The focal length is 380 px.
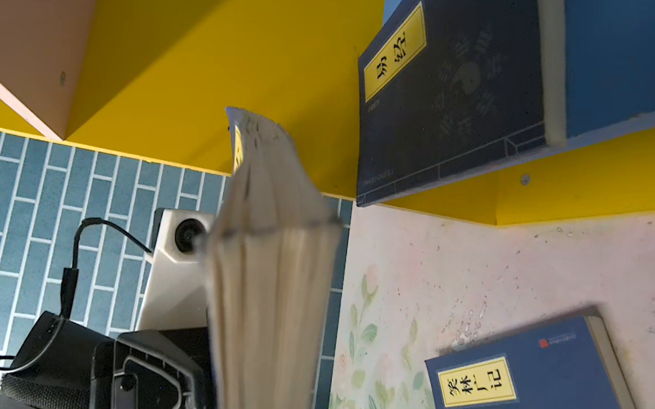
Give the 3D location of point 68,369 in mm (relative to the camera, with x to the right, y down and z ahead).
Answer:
(-163, 98, 217)

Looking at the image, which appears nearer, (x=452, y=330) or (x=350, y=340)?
(x=452, y=330)

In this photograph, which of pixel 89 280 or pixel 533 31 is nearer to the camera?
pixel 533 31

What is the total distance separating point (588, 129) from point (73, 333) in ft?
0.977

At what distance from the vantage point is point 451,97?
0.237 meters

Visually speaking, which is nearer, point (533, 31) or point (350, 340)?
point (533, 31)

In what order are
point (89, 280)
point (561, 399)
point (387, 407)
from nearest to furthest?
point (561, 399) < point (387, 407) < point (89, 280)

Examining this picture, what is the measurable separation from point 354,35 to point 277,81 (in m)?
0.091

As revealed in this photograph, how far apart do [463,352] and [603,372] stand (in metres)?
0.131

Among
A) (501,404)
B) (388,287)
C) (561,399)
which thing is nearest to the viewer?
(561,399)

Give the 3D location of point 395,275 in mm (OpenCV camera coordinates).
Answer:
(90, 94, 574)

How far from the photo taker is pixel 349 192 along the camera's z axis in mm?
346

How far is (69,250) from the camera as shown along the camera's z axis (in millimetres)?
624

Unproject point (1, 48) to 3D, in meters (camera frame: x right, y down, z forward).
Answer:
(-0.165, -0.074, 0.165)

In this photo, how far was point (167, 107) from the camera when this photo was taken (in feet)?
0.978

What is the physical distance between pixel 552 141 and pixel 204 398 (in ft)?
0.549

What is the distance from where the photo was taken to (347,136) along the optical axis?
35.2 cm

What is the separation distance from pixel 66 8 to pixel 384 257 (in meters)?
0.500

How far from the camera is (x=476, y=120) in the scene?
217 millimetres

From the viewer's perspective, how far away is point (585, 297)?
322 millimetres

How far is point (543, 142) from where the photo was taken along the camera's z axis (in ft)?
0.583

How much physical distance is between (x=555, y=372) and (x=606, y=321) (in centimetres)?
4.9

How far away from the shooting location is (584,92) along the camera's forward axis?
0.572 feet
